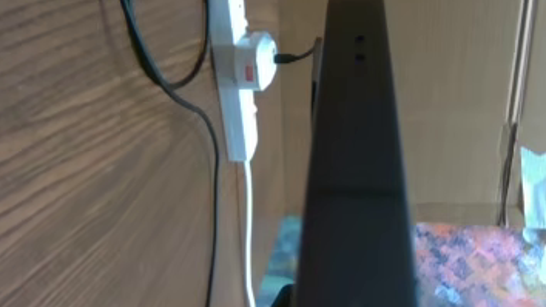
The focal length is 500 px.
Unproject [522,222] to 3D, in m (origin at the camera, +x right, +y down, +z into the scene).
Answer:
(0.507, 0.141, 0.980)

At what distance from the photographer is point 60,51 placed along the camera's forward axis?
270 millimetres

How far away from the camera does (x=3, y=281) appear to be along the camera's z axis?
23.8 cm

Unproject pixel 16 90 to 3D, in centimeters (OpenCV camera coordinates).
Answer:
(-11.7, -2.9, 23.9)

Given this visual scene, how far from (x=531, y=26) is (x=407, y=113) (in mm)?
264

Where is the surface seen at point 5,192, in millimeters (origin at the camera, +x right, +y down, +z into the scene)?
(-119, 17, 236)

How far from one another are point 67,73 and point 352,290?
0.249 metres

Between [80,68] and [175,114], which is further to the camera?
[175,114]

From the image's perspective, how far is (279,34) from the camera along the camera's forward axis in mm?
896

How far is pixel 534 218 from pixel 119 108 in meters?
0.907

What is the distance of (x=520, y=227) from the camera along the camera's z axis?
0.984 meters

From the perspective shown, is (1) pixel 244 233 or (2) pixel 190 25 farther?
(1) pixel 244 233

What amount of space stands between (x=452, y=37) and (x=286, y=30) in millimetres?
298

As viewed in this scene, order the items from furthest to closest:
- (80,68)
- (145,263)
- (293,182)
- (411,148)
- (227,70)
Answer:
1. (293,182)
2. (411,148)
3. (227,70)
4. (145,263)
5. (80,68)

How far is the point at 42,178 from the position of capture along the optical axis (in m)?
0.261

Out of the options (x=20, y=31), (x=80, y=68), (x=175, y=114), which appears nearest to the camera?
(x=20, y=31)

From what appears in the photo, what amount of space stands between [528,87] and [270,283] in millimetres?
657

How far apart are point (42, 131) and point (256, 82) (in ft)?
0.919

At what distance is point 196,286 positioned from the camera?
503 millimetres

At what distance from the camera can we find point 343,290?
0.067 metres

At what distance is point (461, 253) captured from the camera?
102.9 centimetres

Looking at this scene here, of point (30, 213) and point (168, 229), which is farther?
point (168, 229)

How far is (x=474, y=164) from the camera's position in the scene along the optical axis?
3.112ft
